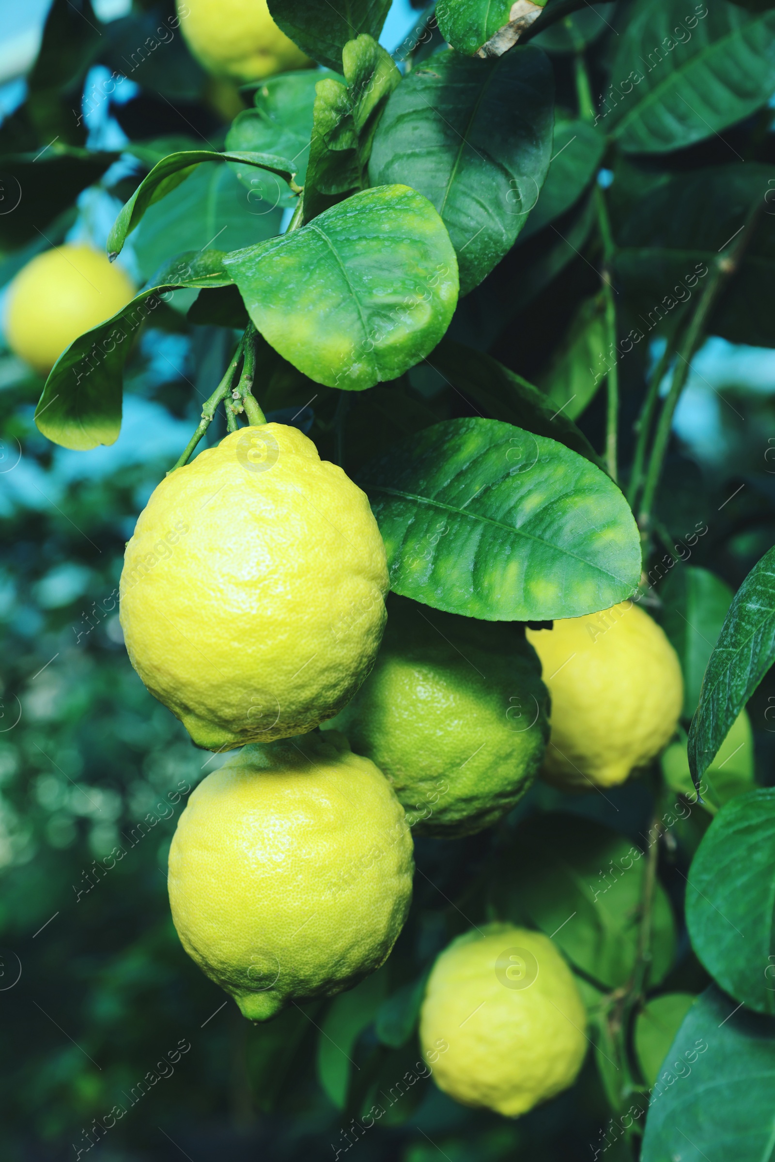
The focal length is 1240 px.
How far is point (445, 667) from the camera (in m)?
0.365
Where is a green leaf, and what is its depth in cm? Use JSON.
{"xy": [501, 523], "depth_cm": 33.0}
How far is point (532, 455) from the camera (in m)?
0.334
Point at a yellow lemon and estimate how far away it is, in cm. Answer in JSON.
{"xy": [254, 589], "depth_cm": 29.0}
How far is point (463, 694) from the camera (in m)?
0.362
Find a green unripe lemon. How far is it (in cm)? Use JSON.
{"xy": [451, 716], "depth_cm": 36.1}
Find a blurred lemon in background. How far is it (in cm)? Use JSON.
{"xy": [607, 694], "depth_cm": 44.0}
